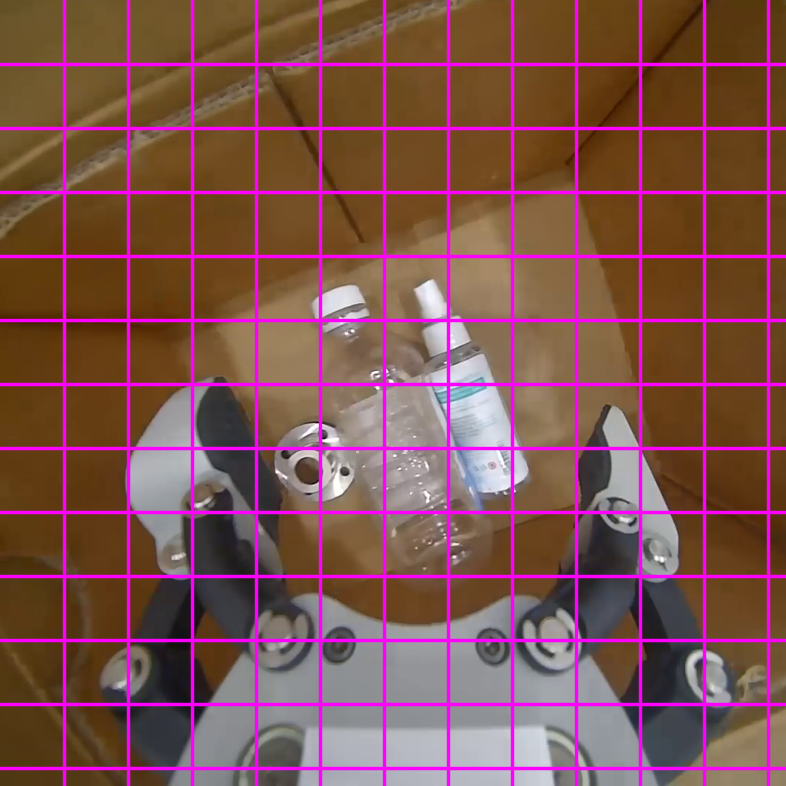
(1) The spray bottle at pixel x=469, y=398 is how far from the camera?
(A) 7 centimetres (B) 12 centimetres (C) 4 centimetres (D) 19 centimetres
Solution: (D) 19 centimetres
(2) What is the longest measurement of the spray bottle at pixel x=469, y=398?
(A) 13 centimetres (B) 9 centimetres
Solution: (A) 13 centimetres
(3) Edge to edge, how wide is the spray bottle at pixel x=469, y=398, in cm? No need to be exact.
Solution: 3 centimetres
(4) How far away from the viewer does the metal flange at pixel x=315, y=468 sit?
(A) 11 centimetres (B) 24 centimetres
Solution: (B) 24 centimetres
